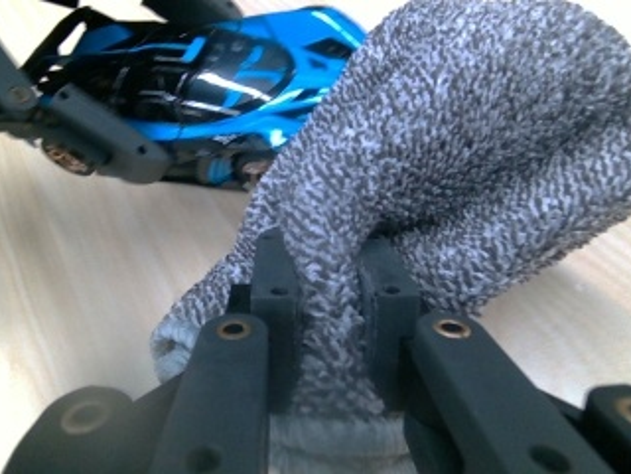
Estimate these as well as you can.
- What is the distance between the camera and the spot at x=592, y=32? Tell me briefly.
- 8.8 cm or so.
- If you stretched a string from the spot at x=413, y=435 straight to the grey knitted sock at x=478, y=160, how long would it be? Answer in a sentence.
- I get 5.6 cm.
- The spot at x=454, y=157 is how far from the camera? Tell me briefly.
- Looks like 9.3 cm.
